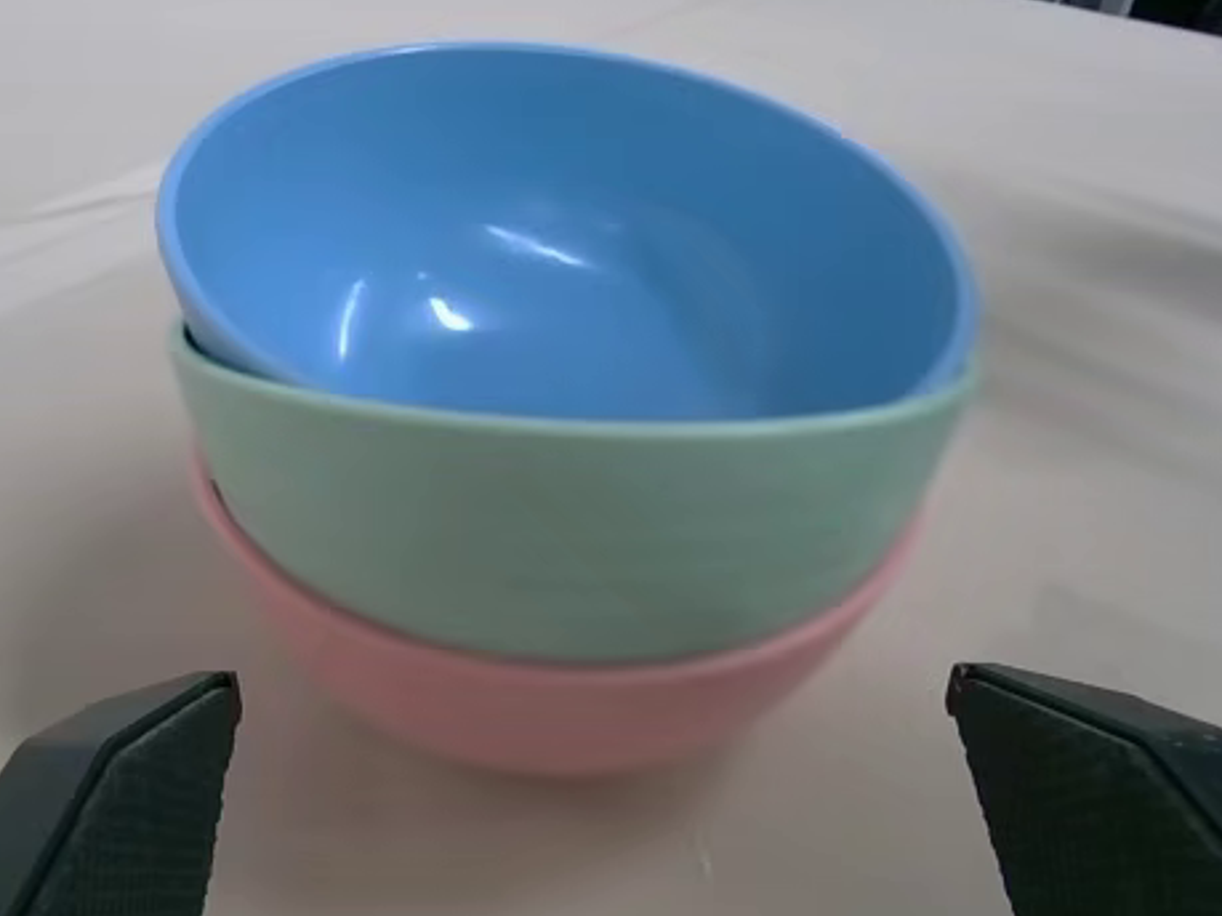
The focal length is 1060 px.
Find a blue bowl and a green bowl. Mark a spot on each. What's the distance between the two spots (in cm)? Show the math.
Blue bowl: at (573, 299), depth ~ 23.1 cm
Green bowl: at (581, 541), depth ~ 12.9 cm
Offset across the image ~ 6.0 cm
Depth offset = 23.1 - 12.9 = 10.2 cm
Distance = sqrt(offset across the image**2 + depth offset**2) = sqrt(6.0**2 + 10.2**2) = 11.8 cm
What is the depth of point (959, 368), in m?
0.162
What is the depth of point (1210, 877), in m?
0.066
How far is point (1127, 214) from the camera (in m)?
0.424
